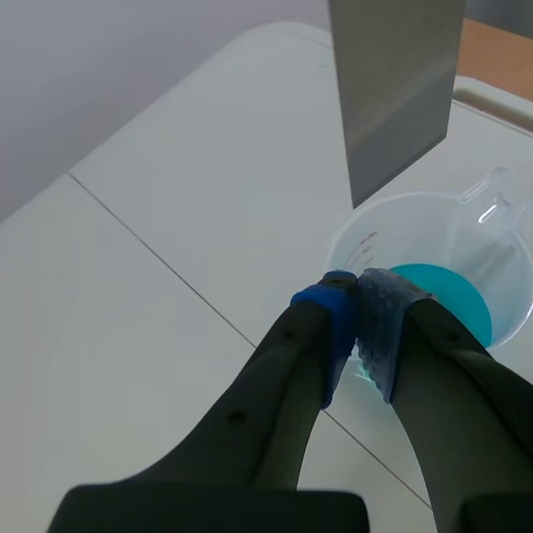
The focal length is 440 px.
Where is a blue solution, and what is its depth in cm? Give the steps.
Position in the image: (451, 289)
Endpoints: (415, 263), (491, 326)
Span in pixels = sqrt((491 - 415)^2 + (326 - 263)^2) = 99 px
Physical span ≈ 5.8 cm
Depth = focal length * physical span / span in pixels = 440 * 5.8 / 99 = 25.8 cm
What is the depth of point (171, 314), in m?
0.31
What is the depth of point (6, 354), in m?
0.32
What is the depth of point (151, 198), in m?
0.37
